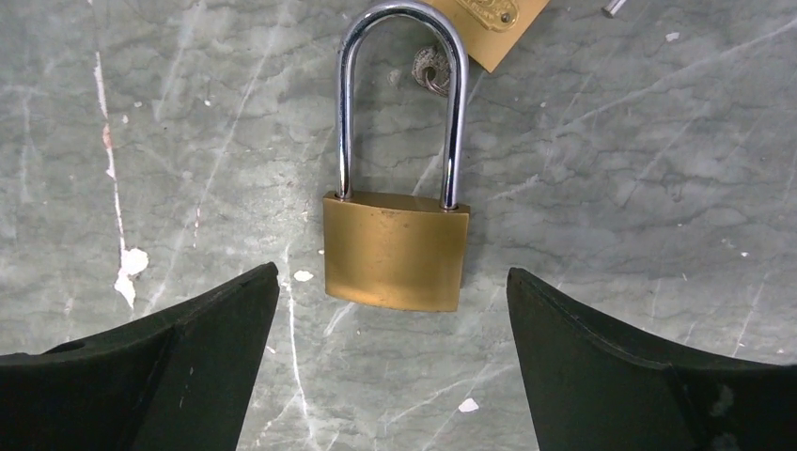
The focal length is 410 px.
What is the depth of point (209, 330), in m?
0.098
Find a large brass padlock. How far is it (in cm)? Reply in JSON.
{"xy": [395, 252], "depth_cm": 15.9}
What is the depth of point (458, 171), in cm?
15.3
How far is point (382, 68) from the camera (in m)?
0.152
